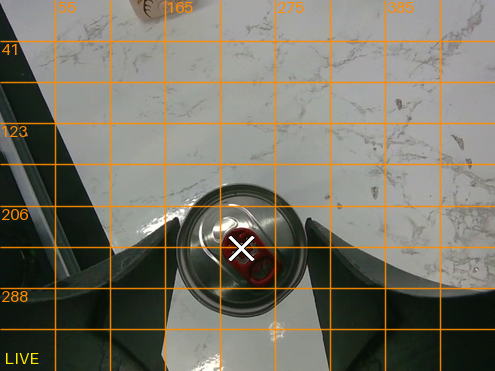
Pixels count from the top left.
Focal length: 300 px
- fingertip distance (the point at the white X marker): 28 mm
